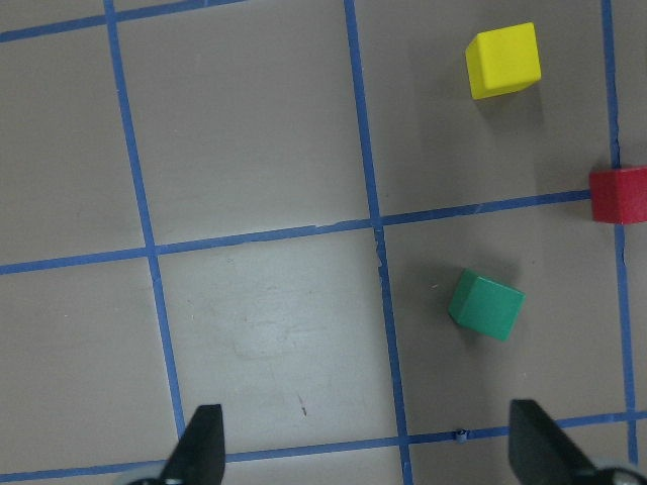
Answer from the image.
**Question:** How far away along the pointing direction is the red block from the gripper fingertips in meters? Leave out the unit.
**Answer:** 0.269

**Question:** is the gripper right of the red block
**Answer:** nope

